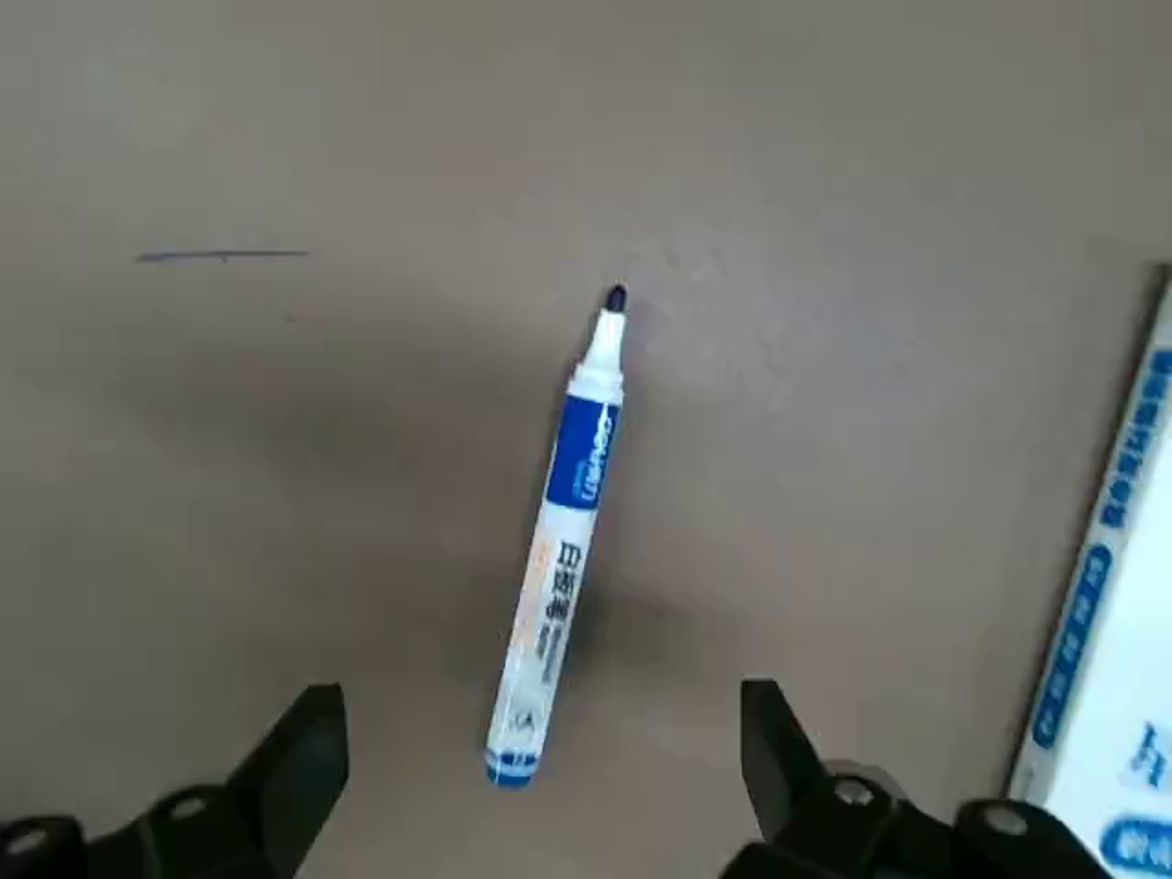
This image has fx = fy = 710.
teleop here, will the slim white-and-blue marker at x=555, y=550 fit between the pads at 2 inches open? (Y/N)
Y
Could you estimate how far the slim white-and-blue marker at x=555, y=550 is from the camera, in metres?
Roughly 0.185 metres
